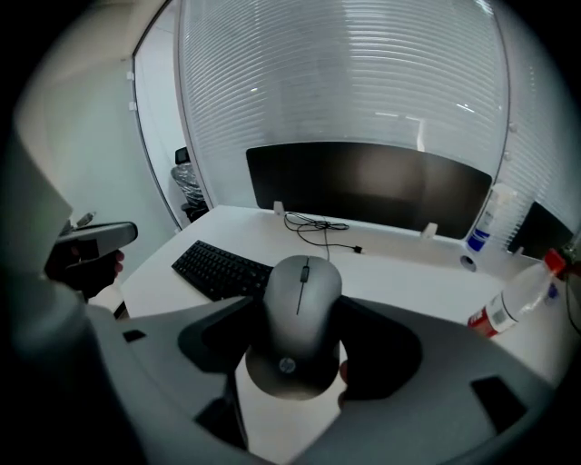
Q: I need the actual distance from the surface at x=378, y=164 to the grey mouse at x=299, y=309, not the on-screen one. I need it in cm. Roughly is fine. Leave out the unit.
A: 39
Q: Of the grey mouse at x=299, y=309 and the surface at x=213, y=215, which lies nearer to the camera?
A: grey mouse at x=299, y=309
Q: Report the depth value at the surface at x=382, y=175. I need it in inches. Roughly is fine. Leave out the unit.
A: 13
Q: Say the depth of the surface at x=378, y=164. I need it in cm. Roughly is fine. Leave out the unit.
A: 31
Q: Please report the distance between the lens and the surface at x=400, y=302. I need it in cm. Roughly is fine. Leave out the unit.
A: 22
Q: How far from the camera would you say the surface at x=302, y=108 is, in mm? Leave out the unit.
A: 332
